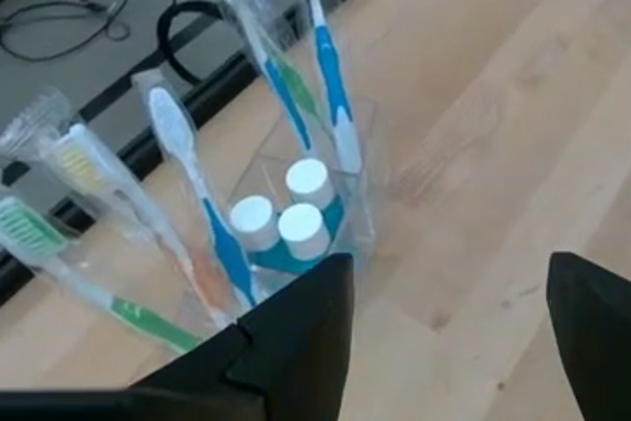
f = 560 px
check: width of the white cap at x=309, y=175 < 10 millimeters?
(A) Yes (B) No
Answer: B
